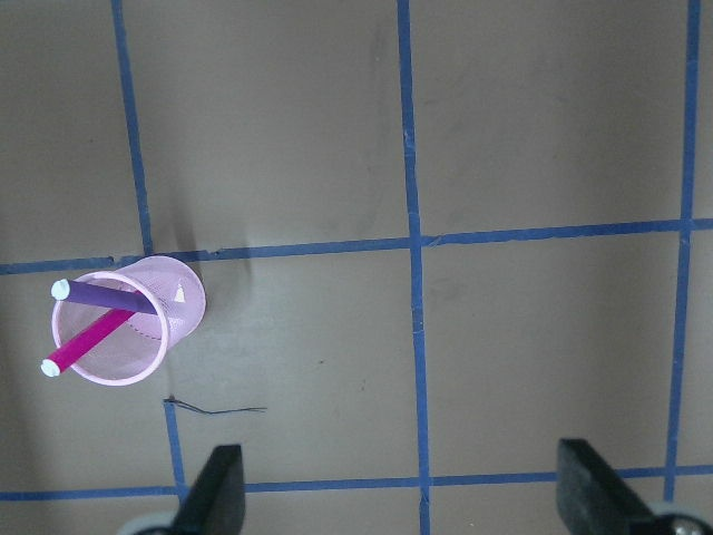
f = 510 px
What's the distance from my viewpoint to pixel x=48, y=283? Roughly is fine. about 49 centimeters
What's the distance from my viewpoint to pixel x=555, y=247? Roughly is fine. about 47 centimeters
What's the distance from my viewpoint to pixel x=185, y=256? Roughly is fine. about 48 centimeters
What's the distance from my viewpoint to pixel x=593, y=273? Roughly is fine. about 47 centimeters
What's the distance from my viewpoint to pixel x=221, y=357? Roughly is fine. about 50 centimeters
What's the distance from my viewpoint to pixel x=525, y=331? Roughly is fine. about 48 centimeters
